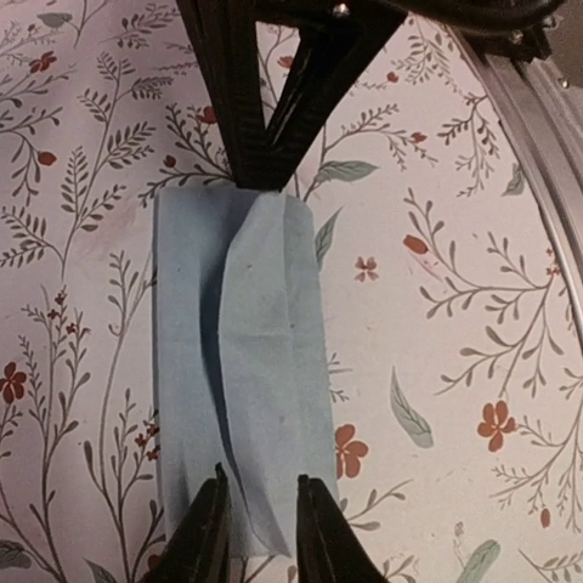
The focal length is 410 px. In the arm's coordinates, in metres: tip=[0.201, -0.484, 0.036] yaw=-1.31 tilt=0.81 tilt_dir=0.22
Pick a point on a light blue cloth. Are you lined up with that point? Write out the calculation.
Light blue cloth: at (243, 383)
Where the gripper would land if lowered vertically: (259, 481)
Offset right in the image ≈ -0.006 m
Offset up in the image ≈ 0.033 m
Image right, in the arm's axes = (cos(yaw), sin(yaw)) = (cos(-1.31), sin(-1.31)) = (0.258, -0.966)
Image up, in the arm's axes = (-sin(yaw), cos(yaw)) = (0.966, 0.258)
Move = offset right * image right + offset up * image up = -0.006 * (0.258, -0.966) + 0.033 * (0.966, 0.258) = (0.030, 0.014) m
New position = tip + move = (0.201, -0.484) + (0.030, 0.014) = (0.231, -0.470) m
Distance to move = sqrt(0.030^2 + 0.014^2) = 0.033 m
Lined up (within 0.02 m)? 0.033 >= 0.02, so no
